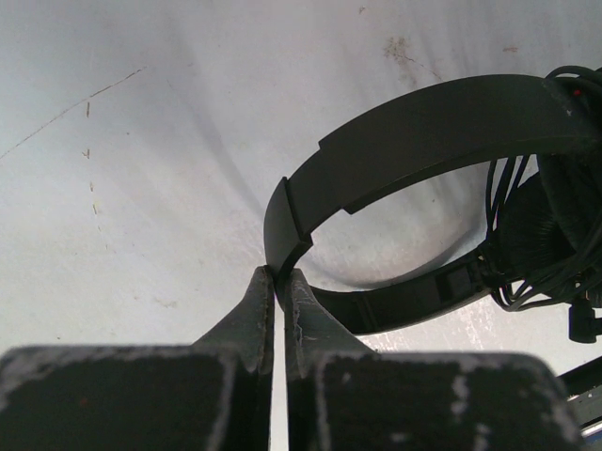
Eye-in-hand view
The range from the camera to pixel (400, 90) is 19 cm.
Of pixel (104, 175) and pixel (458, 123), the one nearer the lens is pixel (458, 123).
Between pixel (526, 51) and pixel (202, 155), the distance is 16 cm.
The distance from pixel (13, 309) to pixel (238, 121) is 15 cm.
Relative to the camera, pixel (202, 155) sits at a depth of 19 cm.
